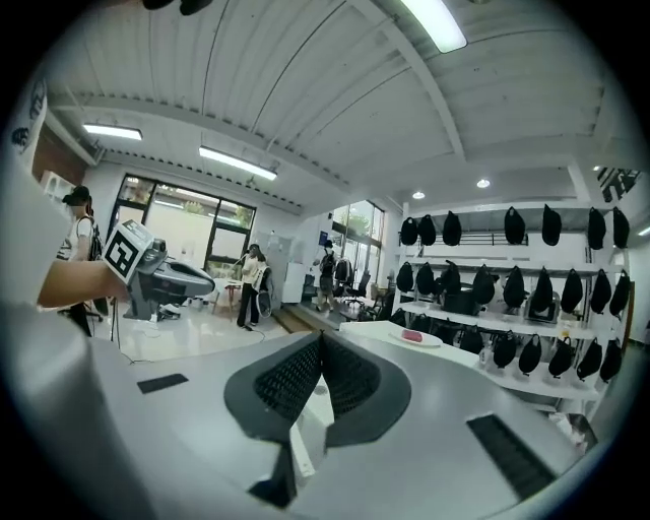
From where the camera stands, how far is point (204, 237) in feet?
10.10

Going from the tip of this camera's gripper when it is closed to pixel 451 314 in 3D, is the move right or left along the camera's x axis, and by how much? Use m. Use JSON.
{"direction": "right", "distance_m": 0.974}

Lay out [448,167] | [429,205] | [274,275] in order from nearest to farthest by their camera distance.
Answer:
[448,167] < [274,275] < [429,205]

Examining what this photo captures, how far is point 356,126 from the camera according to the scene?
4.826 ft

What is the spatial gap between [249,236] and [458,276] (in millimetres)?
4137

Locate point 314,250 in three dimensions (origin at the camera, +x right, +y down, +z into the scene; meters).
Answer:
(-0.308, -0.171, 4.504)

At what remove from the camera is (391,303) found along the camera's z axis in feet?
5.03

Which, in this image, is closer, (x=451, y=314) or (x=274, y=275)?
(x=451, y=314)

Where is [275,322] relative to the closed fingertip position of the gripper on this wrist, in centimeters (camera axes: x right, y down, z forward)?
(-98.6, 129.4, 278.8)

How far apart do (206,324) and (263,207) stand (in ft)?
9.73

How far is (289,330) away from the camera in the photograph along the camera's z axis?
99.53 inches

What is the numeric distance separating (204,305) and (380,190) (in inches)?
166.50

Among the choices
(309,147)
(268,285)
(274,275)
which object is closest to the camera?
(309,147)

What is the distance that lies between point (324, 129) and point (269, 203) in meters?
2.55

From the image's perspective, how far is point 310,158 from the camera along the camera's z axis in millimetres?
2193

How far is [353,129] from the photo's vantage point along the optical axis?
5.005ft

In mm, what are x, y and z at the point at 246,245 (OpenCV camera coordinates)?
(-2048, -283, 3751)

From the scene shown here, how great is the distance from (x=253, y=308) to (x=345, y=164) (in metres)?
2.92

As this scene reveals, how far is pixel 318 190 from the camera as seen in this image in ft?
10.33

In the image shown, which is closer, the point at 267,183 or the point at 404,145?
the point at 404,145

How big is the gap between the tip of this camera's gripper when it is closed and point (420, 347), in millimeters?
462

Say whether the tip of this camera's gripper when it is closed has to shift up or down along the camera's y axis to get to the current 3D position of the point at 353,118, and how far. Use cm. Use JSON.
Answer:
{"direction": "up", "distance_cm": 159.4}

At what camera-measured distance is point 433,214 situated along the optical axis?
3.798ft

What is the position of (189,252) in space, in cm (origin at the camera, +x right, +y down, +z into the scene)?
(-282.1, -7.8, 259.5)

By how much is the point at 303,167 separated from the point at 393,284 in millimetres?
5669

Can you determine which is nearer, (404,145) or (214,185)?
(404,145)

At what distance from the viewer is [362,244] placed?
5800 millimetres
